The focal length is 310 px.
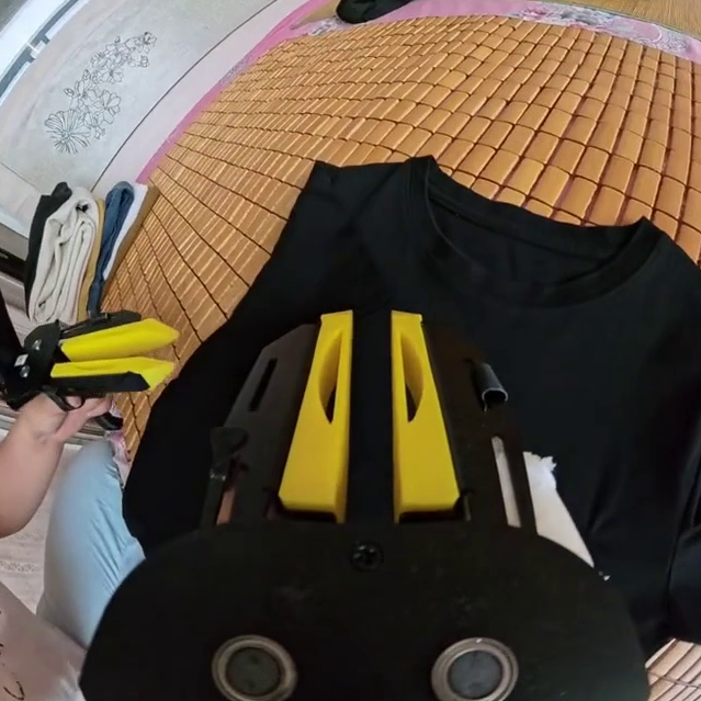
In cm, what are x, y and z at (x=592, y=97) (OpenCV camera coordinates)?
(21.2, -21.5, 15.3)

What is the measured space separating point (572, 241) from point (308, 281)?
0.601 feet

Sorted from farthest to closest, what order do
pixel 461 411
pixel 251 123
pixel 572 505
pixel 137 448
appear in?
pixel 251 123 > pixel 137 448 > pixel 572 505 > pixel 461 411

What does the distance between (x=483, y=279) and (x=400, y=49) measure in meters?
0.38

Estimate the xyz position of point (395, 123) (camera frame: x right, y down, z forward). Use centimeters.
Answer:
(4.1, -21.7, 24.2)

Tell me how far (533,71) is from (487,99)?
0.235 feet

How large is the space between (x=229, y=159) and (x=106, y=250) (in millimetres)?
296

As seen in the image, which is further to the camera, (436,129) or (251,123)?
(251,123)

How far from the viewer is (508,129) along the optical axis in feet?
0.61

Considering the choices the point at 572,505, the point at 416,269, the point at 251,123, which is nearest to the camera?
the point at 572,505

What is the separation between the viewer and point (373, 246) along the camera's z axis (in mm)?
210

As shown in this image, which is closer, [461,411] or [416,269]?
[461,411]

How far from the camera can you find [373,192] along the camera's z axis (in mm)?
218

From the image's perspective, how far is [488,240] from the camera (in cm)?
17.3

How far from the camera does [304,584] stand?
0.04 metres

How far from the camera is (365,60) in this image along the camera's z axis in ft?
1.00

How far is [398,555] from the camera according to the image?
0.05 meters

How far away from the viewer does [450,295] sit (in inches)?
7.03

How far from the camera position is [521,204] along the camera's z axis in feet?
0.56

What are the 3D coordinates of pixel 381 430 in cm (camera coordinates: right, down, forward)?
(1.8, 4.8, 18.0)

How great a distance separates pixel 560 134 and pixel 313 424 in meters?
0.27

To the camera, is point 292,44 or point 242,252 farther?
point 292,44

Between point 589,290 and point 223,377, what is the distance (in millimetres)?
262
